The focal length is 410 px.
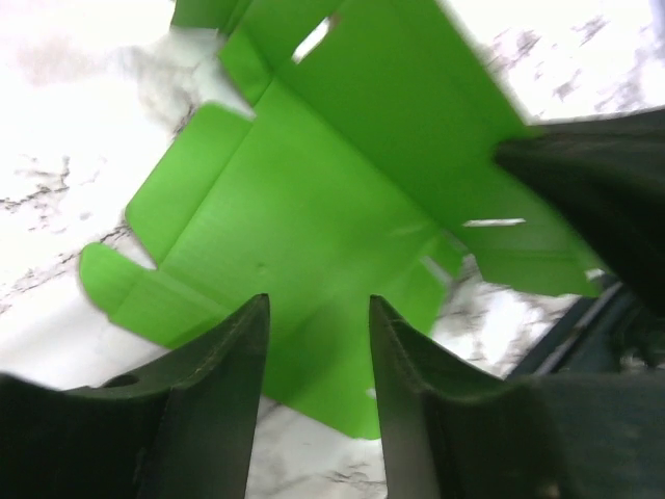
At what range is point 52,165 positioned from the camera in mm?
140

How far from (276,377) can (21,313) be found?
0.316ft

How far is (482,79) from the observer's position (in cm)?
12.9

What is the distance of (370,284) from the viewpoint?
21.0cm

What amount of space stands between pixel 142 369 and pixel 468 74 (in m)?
0.125

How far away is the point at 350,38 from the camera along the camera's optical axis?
0.144 m

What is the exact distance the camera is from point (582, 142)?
0.121m

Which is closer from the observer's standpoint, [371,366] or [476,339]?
[371,366]

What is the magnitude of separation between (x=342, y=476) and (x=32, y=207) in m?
0.170

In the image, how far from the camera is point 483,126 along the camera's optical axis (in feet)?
0.480

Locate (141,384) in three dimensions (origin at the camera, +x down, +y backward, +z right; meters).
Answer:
(0.023, -0.071, -0.034)

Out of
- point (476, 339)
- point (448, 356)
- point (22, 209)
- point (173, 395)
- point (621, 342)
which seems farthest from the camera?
point (621, 342)

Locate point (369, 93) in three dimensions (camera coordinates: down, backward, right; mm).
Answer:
(-65, -165, 14)

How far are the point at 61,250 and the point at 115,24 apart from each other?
0.089m

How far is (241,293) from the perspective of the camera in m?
0.173

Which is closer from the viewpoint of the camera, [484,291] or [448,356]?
[448,356]

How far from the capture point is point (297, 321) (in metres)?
0.186

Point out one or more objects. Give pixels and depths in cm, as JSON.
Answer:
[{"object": "paper box", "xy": [333, 198], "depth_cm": 20.1}]
